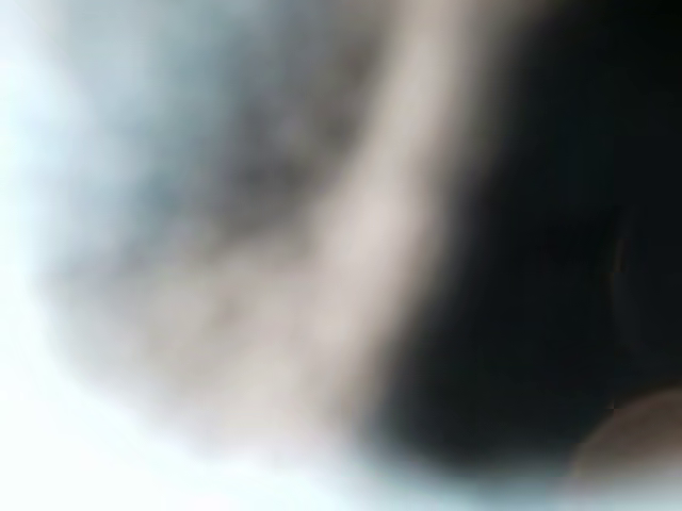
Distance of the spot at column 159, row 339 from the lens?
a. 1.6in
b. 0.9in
a. 1.6in
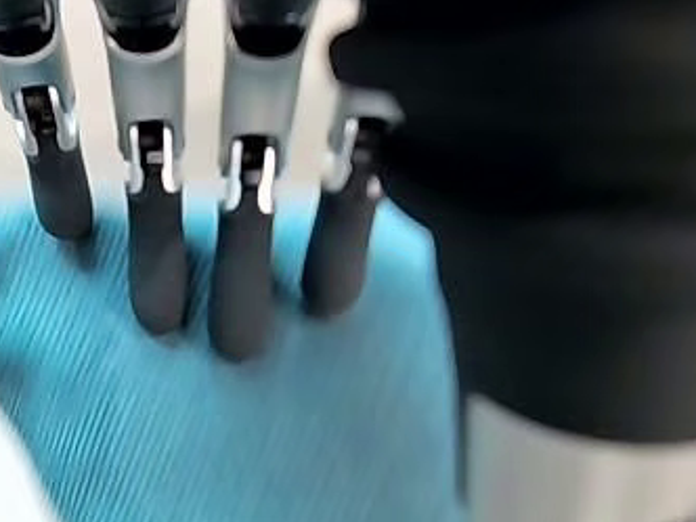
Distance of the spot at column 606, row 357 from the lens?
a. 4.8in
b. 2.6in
b. 2.6in
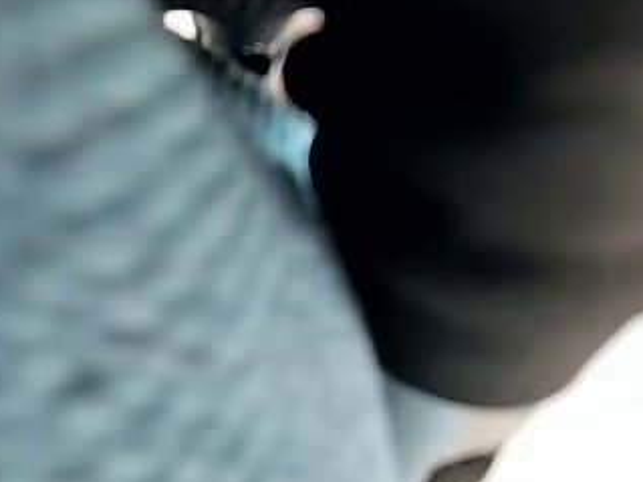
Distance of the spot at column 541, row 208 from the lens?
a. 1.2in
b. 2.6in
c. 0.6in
b. 2.6in
